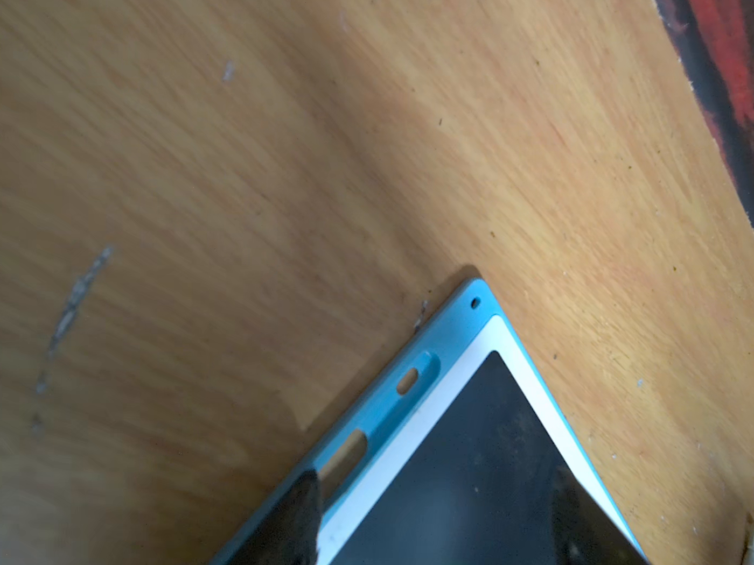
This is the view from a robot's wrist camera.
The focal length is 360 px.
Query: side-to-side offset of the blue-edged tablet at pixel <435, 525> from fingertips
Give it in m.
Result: Measured sideways from the fingers, the position of the blue-edged tablet at pixel <435, 525> is 0.002 m to the right.
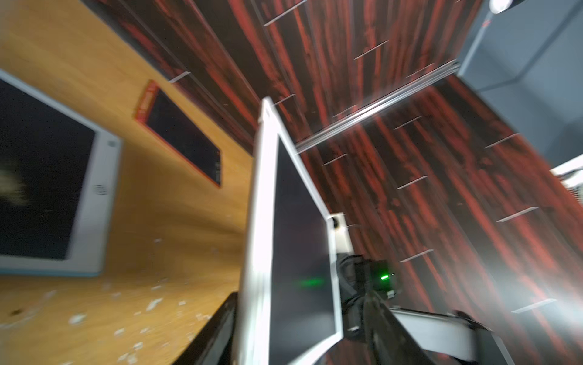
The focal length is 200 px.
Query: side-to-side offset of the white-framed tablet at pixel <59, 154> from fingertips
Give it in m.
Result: Measured sideways from the fingers, the position of the white-framed tablet at pixel <59, 154> is 0.269 m to the left.
